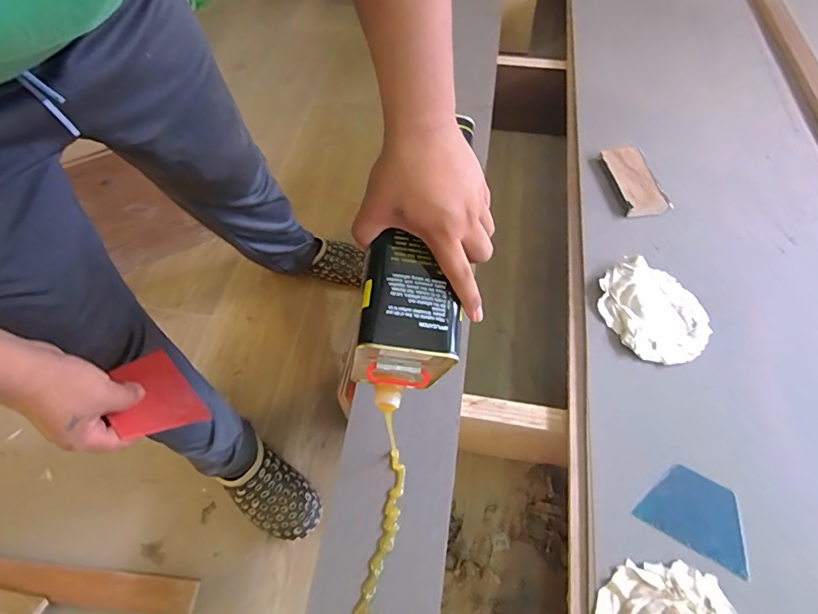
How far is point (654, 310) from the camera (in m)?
0.753
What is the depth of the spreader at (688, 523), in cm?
62.9
